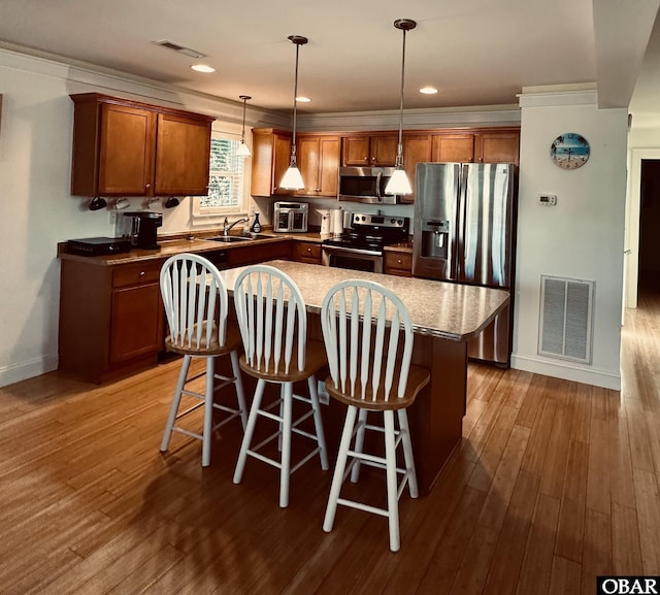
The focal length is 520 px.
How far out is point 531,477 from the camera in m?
2.71

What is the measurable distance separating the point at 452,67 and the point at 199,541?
3.30 metres

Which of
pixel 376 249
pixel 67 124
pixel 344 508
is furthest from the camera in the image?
pixel 376 249

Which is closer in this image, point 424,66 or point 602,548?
point 602,548

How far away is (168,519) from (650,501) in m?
2.24

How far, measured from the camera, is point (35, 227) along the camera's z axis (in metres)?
3.84

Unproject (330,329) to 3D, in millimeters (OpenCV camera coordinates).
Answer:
(2, 130, 2137)

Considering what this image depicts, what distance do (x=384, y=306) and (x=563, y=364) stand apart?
2882 millimetres

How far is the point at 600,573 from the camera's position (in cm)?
201

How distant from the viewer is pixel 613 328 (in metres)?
4.04

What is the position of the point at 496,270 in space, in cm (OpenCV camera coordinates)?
(138, -22, 435)

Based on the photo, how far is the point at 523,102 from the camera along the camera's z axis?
421 centimetres

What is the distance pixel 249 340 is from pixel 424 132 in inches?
140

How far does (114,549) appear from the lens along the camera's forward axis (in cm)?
207

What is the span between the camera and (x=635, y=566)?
6.70ft

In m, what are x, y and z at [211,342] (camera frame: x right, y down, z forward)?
(-0.60, 0.23, 2.68)

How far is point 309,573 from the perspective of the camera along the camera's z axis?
1959 millimetres

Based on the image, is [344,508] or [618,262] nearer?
[344,508]

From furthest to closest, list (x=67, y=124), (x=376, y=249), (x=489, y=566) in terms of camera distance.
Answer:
(x=376, y=249)
(x=67, y=124)
(x=489, y=566)

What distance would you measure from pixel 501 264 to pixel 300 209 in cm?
259

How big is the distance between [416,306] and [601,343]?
2.35 m

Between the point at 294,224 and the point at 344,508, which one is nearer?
the point at 344,508

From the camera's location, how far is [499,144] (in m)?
4.83
